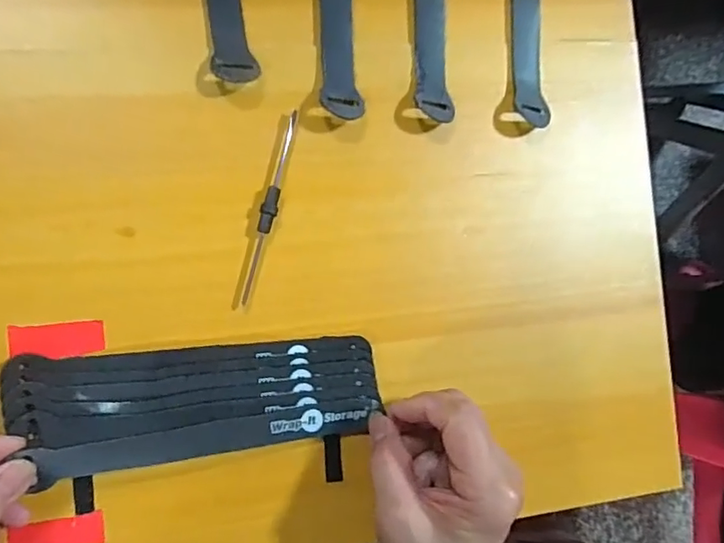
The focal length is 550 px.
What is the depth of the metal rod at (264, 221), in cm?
31.2
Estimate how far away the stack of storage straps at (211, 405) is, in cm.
29.7
